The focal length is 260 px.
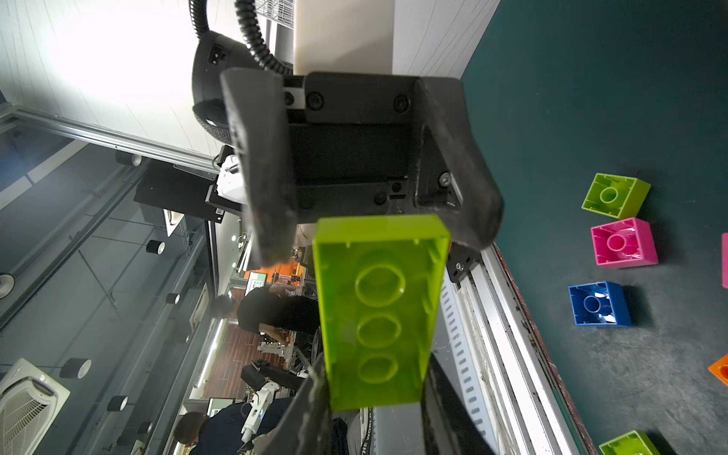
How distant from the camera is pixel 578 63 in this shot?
0.971 feet

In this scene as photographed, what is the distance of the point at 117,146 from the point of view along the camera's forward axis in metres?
0.670

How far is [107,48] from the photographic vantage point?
1.697ft

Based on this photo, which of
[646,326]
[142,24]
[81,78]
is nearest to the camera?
[646,326]

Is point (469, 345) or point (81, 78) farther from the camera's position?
point (81, 78)

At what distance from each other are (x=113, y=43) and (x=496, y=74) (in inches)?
29.06

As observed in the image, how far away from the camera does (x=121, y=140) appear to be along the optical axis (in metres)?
0.664

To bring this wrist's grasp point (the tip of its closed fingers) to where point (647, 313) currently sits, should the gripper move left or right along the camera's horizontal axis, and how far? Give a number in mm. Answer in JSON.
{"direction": "right", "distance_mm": 212}

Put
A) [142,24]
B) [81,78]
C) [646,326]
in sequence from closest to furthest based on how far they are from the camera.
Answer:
[646,326]
[142,24]
[81,78]

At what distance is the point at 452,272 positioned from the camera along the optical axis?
40.3 cm

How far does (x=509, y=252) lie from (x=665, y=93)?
19.2cm

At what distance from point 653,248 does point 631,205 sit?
3.4 cm

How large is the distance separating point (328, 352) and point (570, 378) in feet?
0.889

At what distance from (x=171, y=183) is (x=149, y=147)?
155mm

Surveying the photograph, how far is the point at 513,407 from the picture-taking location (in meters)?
0.279

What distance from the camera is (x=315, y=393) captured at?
7.7 cm

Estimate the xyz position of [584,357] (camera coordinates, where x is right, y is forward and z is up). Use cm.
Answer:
(19.0, 22.9, -11.3)

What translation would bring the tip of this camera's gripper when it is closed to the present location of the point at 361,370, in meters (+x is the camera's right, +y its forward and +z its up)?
(-0.004, -0.016, 0.008)

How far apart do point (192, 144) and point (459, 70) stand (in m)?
0.681

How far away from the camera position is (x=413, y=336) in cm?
7.7

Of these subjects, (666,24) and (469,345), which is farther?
(469,345)

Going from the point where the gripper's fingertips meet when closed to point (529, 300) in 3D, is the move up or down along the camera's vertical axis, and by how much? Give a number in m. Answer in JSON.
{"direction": "down", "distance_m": 0.032}

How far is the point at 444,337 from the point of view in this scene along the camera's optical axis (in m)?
0.410

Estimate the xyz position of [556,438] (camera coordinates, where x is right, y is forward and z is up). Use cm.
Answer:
(16.9, 23.4, -18.6)

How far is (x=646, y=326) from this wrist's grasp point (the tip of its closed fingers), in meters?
0.234

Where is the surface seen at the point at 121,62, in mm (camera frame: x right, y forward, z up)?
(-524, 535, 311)
